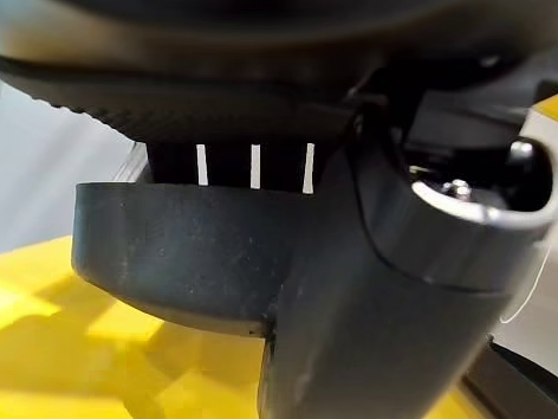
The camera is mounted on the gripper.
<question>distance camera the spot at 137,185
Round it. Reply in plain English.</question>
<answer>It's roughly 9cm from the lens.</answer>
<question>Tell me the distance from the viewpoint to the spot at 95,105. Round it. Reply in plain English.</question>
<answer>About 6cm from the camera.</answer>
<question>Taking 11cm as the threshold, is the spot at 190,310 beyond it from the camera? (Y/N)</question>
<answer>N</answer>
<question>How far is the spot at 218,187 from where the picture was taken? Round it. Reply in plain English.</question>
<answer>The spot at 218,187 sits about 8cm away.</answer>
<question>Depth reading at the spot at 350,82? Round it. Reply in plain English.</question>
<answer>Estimated at 6cm.</answer>
<question>Find the real distance, not the image one, between the spot at 393,379 and the spot at 218,187. Round it. Reply in plain English.</question>
<answer>5cm or so.</answer>
